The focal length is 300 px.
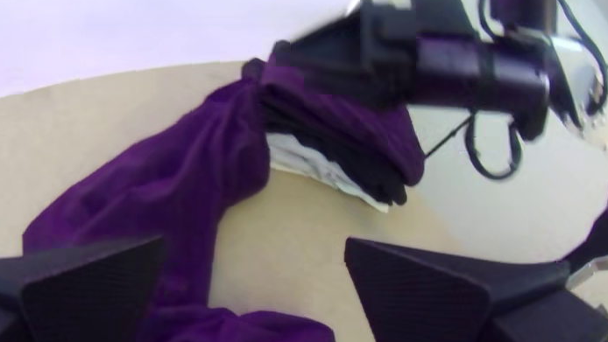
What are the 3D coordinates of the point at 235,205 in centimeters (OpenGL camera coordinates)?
(-8.5, -4.3, -36.9)

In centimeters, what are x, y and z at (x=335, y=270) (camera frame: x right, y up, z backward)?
(4.6, -13.9, -40.6)

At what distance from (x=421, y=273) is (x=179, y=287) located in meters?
0.254

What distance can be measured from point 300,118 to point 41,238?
0.345 metres

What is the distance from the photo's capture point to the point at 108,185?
0.249 meters

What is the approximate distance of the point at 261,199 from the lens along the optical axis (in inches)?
16.04

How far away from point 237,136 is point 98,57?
0.371 meters

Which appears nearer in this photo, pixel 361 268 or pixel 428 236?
pixel 361 268

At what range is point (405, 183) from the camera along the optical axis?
500mm

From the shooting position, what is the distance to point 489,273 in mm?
54

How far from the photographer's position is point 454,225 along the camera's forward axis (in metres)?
1.009

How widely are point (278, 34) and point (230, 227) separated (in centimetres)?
63.7

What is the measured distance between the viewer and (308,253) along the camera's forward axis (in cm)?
39.9

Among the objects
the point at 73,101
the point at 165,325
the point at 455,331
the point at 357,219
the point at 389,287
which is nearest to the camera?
the point at 455,331

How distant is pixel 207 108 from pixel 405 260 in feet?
1.043

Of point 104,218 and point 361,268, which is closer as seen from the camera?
point 361,268

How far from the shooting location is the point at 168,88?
43.0 cm

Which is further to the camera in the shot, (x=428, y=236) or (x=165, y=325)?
(x=428, y=236)

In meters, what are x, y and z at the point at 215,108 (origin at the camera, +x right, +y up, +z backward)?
(-0.104, 0.076, -0.344)

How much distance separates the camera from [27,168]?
0.230 meters

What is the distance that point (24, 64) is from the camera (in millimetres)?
319

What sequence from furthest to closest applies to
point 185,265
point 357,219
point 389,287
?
point 357,219 → point 185,265 → point 389,287

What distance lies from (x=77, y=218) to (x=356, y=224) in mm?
402
